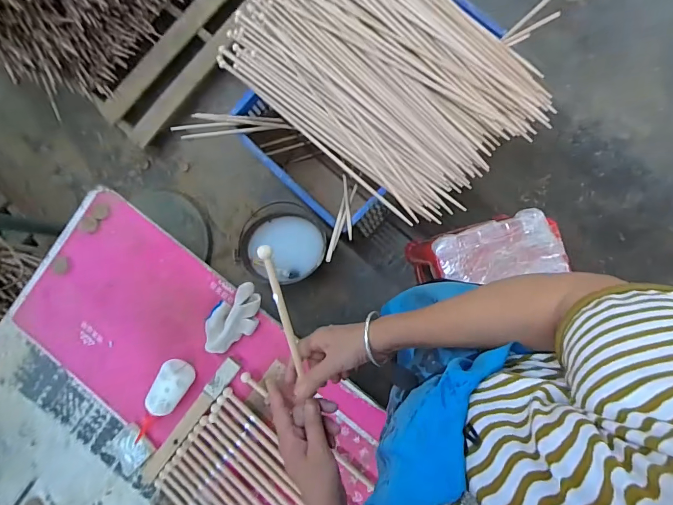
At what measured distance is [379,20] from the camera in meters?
0.959

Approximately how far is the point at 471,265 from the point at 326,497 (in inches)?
23.32

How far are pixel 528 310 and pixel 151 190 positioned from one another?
1453 mm

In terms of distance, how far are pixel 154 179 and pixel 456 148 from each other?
1129 mm

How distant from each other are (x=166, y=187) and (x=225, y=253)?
0.348 meters

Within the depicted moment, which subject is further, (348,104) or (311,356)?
(348,104)

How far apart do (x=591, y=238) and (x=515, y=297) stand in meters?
1.092

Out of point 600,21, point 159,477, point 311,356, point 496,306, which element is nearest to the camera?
point 496,306

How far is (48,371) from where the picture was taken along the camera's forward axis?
0.845 meters

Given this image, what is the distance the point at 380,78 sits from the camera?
957 mm

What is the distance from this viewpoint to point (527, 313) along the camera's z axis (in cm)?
36.0

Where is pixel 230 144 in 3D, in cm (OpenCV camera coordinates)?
(-38.6, -39.5, 142.7)

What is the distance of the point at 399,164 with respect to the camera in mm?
941

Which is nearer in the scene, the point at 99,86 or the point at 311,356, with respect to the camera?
the point at 311,356

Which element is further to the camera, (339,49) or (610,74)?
(610,74)

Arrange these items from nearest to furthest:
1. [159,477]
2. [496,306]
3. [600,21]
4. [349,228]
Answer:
1. [496,306]
2. [159,477]
3. [349,228]
4. [600,21]

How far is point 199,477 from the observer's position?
75.6 centimetres

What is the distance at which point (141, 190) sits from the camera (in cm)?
149.6

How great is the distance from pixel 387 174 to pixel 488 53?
0.384m

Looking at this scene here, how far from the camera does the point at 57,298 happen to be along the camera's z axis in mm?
827

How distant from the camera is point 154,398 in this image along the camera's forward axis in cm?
73.0

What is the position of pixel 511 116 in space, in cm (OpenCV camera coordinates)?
(41.6, -32.1, 89.9)

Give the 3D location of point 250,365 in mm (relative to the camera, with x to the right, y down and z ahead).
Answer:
(-164, 218, 750)
